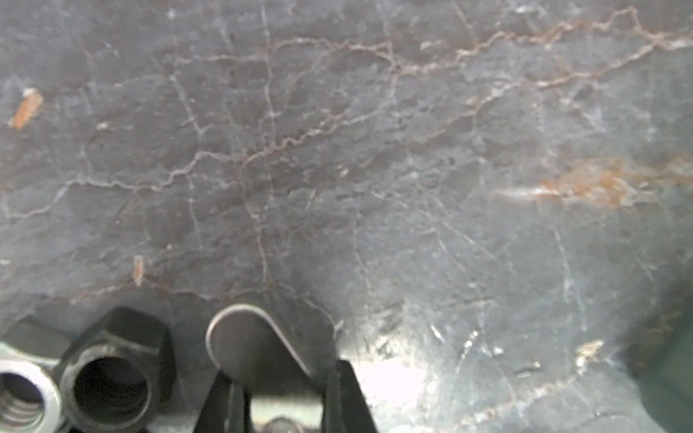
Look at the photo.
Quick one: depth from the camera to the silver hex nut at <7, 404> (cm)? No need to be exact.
Approx. 9 cm
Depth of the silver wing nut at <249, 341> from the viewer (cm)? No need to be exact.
Approx. 10 cm
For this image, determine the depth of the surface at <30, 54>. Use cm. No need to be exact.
Approx. 7 cm
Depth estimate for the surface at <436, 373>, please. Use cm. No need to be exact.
Approx. 11 cm
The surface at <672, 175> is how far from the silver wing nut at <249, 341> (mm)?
Approx. 105 mm
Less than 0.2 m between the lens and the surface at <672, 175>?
Yes
